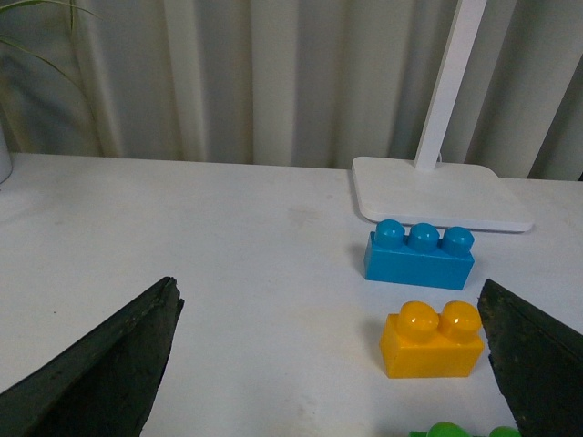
Does the yellow block at (432, 340) fall at a range of less than 40 cm from the camera? Answer: yes
distance from camera to the spot at pixel (332, 371), in cm? Answer: 27.5
Estimate the distance from the camera to the spot at pixel (250, 244). Answer in cm. Answer: 40.8
For the spot at pixel (126, 292) and the spot at pixel (517, 120), whose distance to the camera is larger? Answer: spot at pixel (517, 120)
